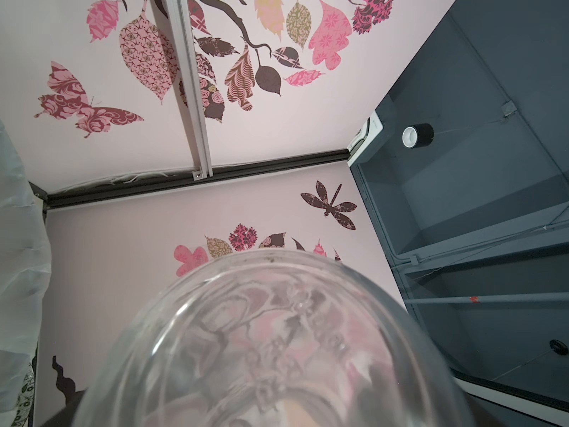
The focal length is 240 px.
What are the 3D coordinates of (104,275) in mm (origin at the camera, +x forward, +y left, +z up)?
(635, 504, -161)

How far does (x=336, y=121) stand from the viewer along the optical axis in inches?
29.44

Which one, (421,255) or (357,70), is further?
(421,255)

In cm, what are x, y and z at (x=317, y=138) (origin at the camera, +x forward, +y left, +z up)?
(80.5, -10.7, 23.7)

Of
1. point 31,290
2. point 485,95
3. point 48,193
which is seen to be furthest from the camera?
point 485,95

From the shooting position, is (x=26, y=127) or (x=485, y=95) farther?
(x=485, y=95)

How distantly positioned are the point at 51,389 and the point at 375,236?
3.184ft

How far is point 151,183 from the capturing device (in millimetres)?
731

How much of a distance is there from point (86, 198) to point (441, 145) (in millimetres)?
3297

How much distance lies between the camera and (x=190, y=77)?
42.2 centimetres

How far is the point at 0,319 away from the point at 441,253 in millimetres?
2992

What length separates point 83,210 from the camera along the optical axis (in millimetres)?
675

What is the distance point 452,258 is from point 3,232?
2948 millimetres

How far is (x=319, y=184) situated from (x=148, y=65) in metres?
0.62

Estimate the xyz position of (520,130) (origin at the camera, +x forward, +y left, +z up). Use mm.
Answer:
(2164, -2027, 674)

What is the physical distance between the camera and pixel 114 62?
1.319ft

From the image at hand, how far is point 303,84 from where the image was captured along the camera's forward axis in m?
0.57

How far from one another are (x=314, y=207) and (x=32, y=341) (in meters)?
0.75

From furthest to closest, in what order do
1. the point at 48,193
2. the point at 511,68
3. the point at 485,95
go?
the point at 485,95 → the point at 511,68 → the point at 48,193

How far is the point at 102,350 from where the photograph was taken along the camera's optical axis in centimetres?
58.4

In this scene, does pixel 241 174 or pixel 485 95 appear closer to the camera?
pixel 241 174

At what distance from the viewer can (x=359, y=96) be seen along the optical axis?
0.67 m

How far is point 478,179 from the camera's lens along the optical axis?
8.354ft
